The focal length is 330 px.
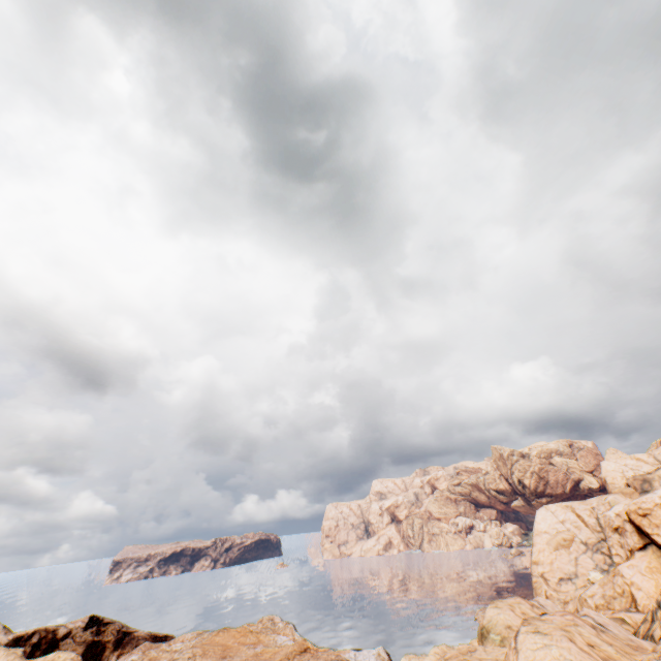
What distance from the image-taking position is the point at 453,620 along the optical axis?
71938 mm

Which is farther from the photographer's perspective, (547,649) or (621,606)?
(621,606)

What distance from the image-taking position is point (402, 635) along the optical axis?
218ft

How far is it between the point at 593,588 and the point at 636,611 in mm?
23264

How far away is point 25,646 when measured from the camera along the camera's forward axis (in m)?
55.9

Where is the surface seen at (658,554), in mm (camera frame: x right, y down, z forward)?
(58632, 39981, 59094)

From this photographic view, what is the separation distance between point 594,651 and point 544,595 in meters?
62.7

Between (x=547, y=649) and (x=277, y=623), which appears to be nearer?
(x=547, y=649)

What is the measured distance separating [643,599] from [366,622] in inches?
2115

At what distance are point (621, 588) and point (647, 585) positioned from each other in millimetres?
3938

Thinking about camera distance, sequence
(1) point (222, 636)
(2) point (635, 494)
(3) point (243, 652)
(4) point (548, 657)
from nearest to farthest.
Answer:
1. (4) point (548, 657)
2. (3) point (243, 652)
3. (1) point (222, 636)
4. (2) point (635, 494)

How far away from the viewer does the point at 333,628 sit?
245ft

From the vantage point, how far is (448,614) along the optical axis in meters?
76.1

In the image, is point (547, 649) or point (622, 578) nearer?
point (547, 649)

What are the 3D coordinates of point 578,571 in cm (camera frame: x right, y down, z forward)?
(5430, 5272, 7225)

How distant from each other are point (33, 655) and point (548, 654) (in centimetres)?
8003

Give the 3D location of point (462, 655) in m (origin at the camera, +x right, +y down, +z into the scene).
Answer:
(14.66, 36.15, 36.78)

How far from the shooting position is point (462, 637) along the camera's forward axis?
62469mm

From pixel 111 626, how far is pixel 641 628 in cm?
8808

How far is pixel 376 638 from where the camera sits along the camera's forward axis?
6625 cm

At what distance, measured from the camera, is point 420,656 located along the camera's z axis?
4844 cm

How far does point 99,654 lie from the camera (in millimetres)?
62469

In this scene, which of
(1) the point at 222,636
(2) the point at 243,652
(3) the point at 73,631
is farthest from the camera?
(3) the point at 73,631
